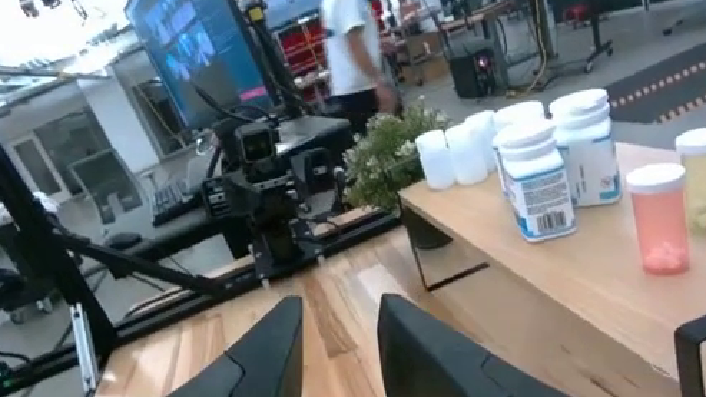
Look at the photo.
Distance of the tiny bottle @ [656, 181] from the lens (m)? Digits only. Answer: 0.260
